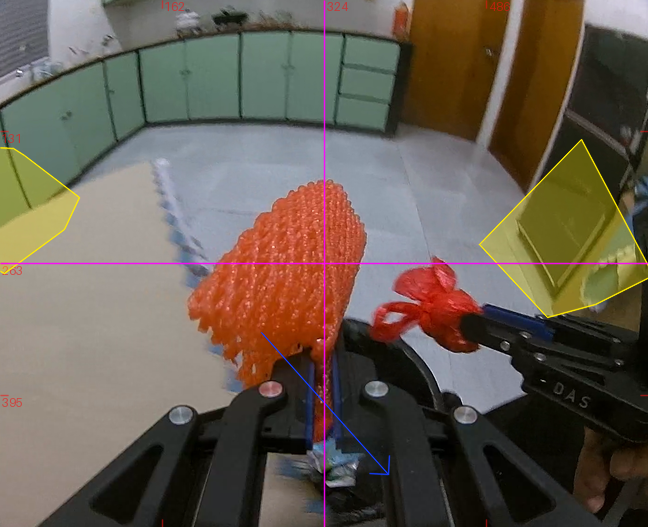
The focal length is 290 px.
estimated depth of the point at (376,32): 1.82 meters
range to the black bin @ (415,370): 0.43 meters
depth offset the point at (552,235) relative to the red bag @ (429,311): 0.84 meters
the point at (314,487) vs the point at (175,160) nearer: the point at (314,487)
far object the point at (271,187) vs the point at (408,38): the point at (408,38)
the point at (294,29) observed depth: 1.49 meters
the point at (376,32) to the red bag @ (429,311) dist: 2.59 meters
